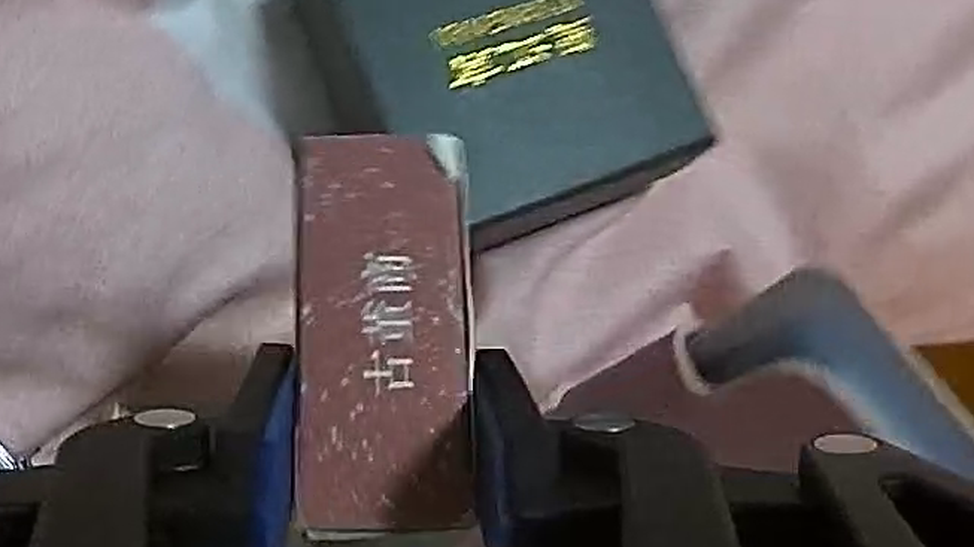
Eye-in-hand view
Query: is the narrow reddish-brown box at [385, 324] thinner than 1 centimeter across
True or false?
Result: False.
